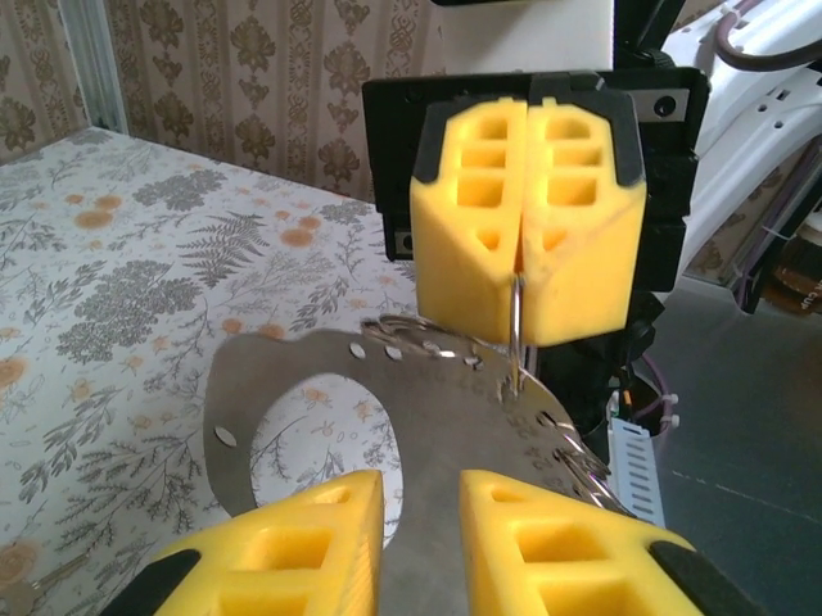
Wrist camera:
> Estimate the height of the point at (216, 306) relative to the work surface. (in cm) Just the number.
0.0
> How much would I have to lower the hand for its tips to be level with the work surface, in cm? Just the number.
28.3
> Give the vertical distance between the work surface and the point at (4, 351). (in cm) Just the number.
0.0
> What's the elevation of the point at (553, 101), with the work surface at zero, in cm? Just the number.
33.3
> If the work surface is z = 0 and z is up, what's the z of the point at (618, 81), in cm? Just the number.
33.5
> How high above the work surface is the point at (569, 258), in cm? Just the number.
32.1
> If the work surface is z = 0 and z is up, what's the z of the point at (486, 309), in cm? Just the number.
30.9
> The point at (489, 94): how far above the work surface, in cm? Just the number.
32.6
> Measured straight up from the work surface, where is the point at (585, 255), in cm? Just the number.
32.0
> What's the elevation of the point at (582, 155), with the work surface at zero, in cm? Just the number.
32.8
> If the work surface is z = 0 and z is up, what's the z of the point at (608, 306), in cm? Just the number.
30.7
